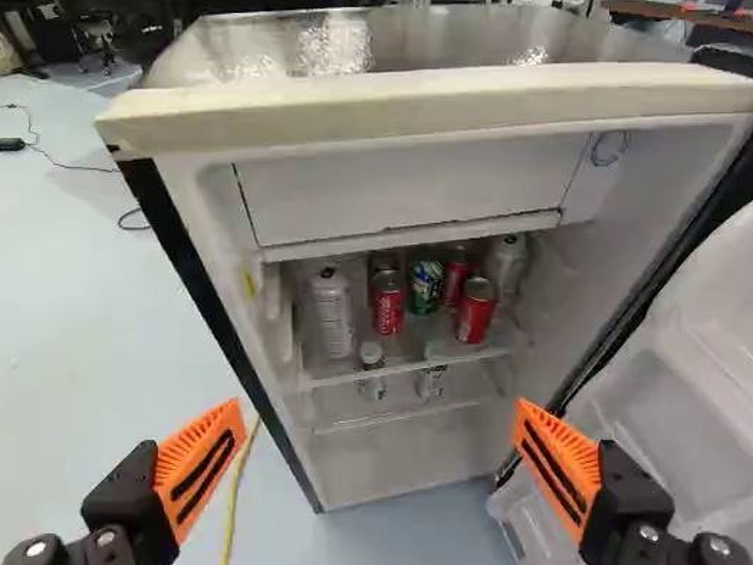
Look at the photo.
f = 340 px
Turning the picture a quarter turn clockwise, is the tilted red can near (476, 311) then above or below the tall white can near (331, 314)?
A. below
B. above
A
If the tilted red can near (476, 311) and the tall white can near (331, 314) were accidentally swapped, on which side of the tall white can near (331, 314) would the tilted red can near (476, 311) then be, right or left?
A. right
B. left
B
